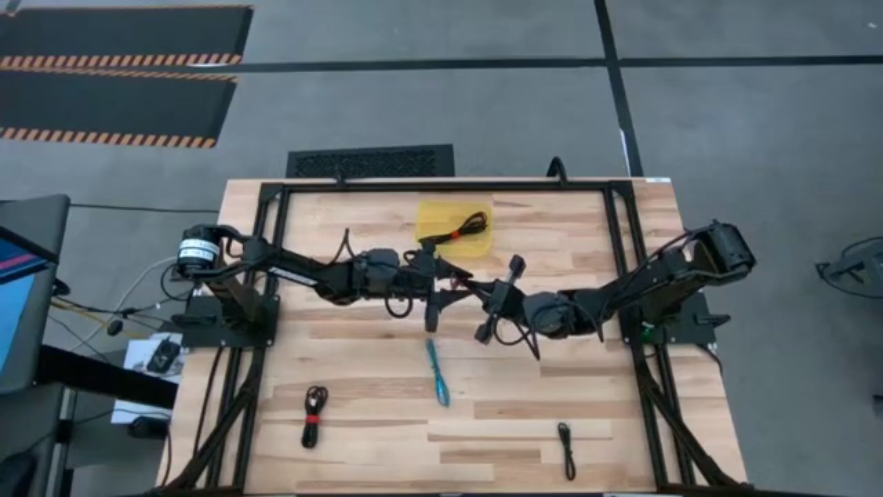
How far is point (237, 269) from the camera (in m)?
0.691
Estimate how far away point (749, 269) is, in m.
0.658
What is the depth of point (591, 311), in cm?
77.6
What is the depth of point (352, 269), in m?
0.835
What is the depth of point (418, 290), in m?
0.818
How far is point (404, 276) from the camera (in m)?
0.832
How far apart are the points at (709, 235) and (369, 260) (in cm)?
55.3
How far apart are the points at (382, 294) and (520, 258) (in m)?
0.272
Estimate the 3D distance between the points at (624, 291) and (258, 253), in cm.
60.0
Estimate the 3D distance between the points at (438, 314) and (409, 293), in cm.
7.4
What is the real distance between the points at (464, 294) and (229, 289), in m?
0.432
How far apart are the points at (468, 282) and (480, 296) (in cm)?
4.1
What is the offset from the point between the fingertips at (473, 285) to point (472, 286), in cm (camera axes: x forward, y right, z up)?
0.9, -0.2, -0.3
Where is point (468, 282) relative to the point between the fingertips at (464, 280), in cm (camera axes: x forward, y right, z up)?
-1.1, 0.8, -0.2
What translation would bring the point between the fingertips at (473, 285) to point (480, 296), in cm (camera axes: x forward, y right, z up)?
-0.7, 1.3, -2.1
